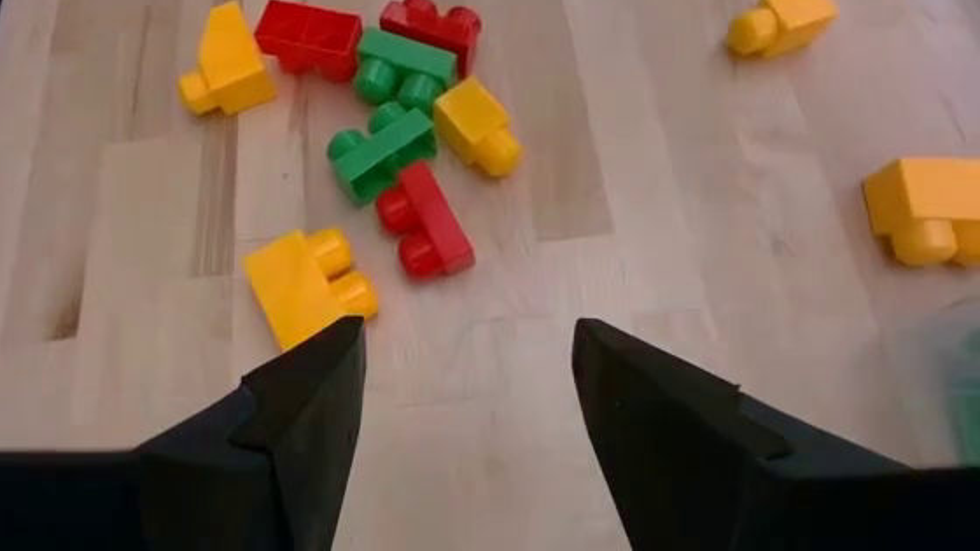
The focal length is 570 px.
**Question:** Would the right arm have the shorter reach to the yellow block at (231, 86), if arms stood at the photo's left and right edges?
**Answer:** no

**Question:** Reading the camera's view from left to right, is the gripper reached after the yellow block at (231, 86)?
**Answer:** yes

